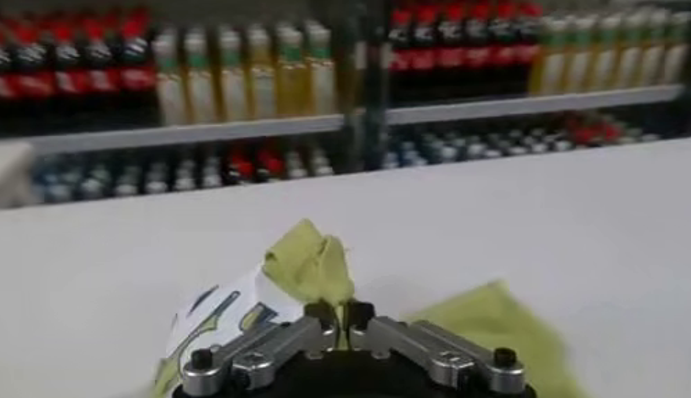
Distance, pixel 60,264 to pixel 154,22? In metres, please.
0.984 m or so.
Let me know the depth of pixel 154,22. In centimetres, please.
Estimated at 122.9 cm.
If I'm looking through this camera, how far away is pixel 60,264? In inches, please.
It's roughly 17.9 in from the lens.
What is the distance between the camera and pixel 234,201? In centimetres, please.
58.2 cm.
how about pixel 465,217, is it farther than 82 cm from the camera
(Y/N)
N.
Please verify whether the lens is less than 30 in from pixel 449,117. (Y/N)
N.
